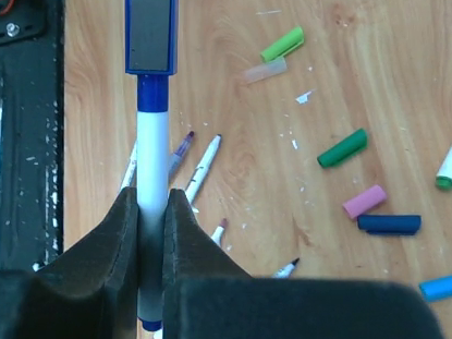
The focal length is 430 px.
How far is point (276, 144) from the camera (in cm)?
35.5
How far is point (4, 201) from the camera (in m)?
0.406
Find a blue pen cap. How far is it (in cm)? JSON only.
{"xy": [437, 289], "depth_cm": 28.3}
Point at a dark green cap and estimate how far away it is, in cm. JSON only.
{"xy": [353, 144], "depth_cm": 32.8}
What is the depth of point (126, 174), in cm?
37.6
